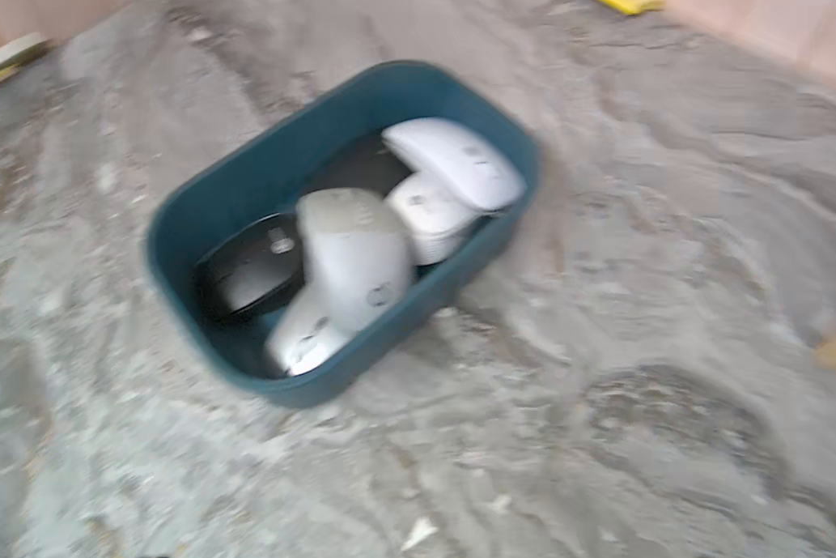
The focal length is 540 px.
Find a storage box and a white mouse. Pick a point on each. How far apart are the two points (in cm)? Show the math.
Storage box: at (252, 188), depth ~ 39.6 cm
White mouse: at (435, 147), depth ~ 39.0 cm
Offset across the image ~ 13.6 cm
Depth offset = 39.6 - 39.0 = 0.6 cm
Distance = sqrt(offset across the image**2 + depth offset**2) = sqrt(13.6**2 + 0.6**2) = 13.6 cm
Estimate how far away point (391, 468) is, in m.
0.330
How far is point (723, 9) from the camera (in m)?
0.509
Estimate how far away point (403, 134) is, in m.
0.401
